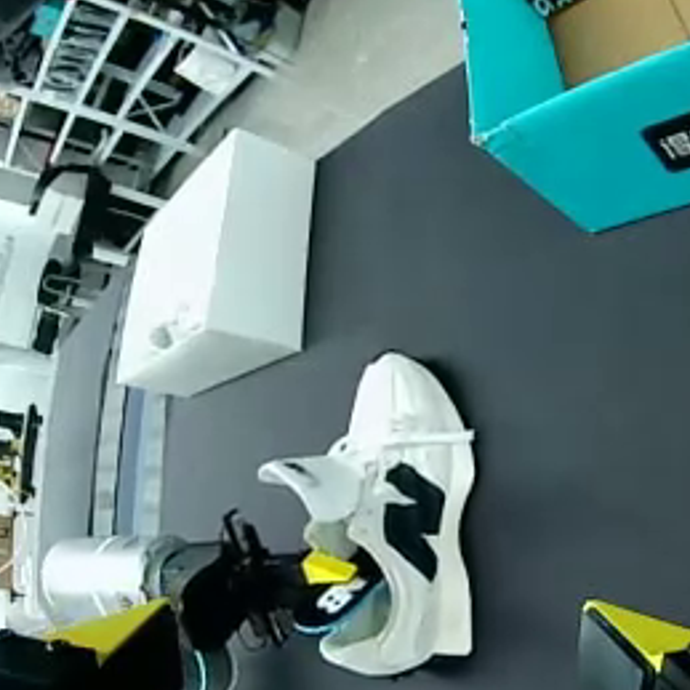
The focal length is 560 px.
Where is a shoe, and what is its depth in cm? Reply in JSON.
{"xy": [384, 496], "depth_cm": 43.9}
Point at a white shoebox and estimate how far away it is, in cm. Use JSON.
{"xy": [219, 273], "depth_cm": 64.2}
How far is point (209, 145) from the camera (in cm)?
366.8
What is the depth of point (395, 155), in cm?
64.5
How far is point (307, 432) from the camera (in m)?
0.68
